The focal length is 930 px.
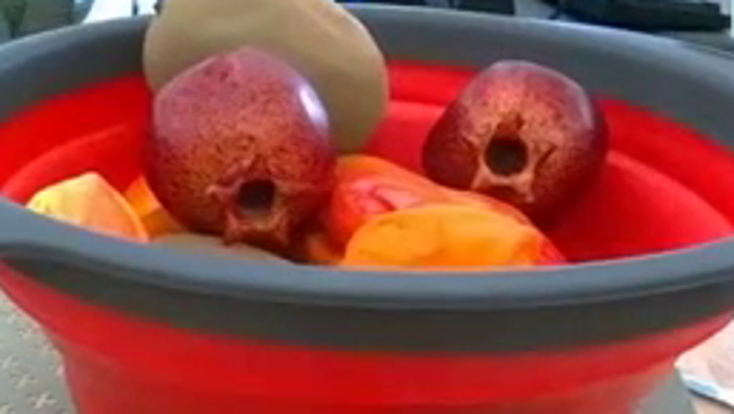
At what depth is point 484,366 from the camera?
0.466 ft

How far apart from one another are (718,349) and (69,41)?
0.478m

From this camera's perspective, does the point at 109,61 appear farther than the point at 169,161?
Yes

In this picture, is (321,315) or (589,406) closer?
(321,315)

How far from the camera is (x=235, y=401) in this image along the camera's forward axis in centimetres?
15.3

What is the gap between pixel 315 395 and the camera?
0.147 meters

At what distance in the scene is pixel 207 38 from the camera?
24.4cm

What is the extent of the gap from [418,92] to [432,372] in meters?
0.175

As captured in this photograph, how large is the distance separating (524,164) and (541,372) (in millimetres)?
103

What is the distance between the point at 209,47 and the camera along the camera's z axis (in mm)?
243

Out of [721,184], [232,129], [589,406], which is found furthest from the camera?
[721,184]

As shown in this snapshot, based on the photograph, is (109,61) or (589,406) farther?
(109,61)

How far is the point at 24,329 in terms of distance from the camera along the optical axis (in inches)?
10.48

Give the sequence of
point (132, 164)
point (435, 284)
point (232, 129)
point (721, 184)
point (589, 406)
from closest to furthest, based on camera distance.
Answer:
1. point (435, 284)
2. point (589, 406)
3. point (232, 129)
4. point (721, 184)
5. point (132, 164)

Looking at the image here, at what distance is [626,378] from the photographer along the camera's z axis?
15.9 centimetres

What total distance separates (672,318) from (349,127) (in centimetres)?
13.8

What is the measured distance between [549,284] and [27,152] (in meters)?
0.158

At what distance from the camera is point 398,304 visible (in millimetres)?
127

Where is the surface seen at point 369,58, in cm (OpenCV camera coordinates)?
(-0.1, -4.1, 26.8)

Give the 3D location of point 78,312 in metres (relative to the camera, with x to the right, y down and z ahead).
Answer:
(-0.048, 0.017, 0.147)

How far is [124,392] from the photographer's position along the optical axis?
0.551 ft

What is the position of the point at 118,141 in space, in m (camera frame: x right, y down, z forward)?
(-0.074, -0.019, 0.270)

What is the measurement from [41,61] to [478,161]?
119mm
